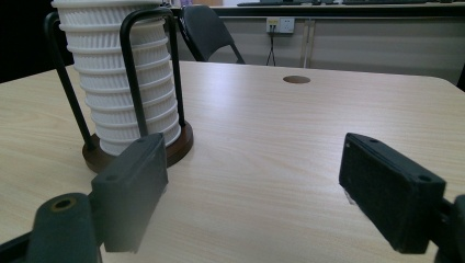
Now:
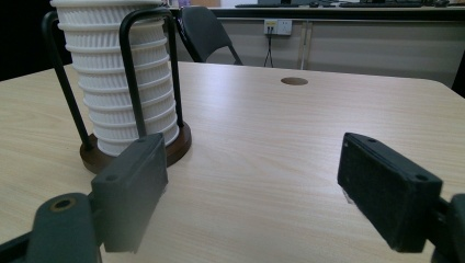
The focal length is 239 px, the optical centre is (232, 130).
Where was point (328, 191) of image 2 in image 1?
[330, 190]
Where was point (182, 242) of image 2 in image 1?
[184, 242]
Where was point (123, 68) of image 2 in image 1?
[124, 68]
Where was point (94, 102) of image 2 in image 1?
[96, 102]
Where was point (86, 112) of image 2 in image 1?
[88, 112]
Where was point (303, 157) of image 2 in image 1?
[305, 156]
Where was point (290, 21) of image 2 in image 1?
[292, 19]
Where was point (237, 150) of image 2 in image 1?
[239, 149]
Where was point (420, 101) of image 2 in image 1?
[424, 99]
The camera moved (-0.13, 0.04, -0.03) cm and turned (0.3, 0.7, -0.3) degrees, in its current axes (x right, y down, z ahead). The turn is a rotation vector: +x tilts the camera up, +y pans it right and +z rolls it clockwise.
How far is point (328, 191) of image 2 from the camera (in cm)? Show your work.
Match in image 1: (330, 190)
Lens distortion: small
With the camera's turn undone = (330, 190) rotated by (-0.3, -0.7, 0.3) degrees = (326, 192)
Parallax in x = 326 - 328 = -2 px, too small to triangulate
Depth ≈ 18.8 cm
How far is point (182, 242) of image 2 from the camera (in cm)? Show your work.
Match in image 1: (184, 242)
Lens distortion: small
With the camera's turn undone = (184, 242) rotated by (-0.3, -0.7, 0.3) degrees = (180, 244)
Parallax in x = 180 - 182 = -2 px, too small to triangulate
Depth ≈ 15.0 cm
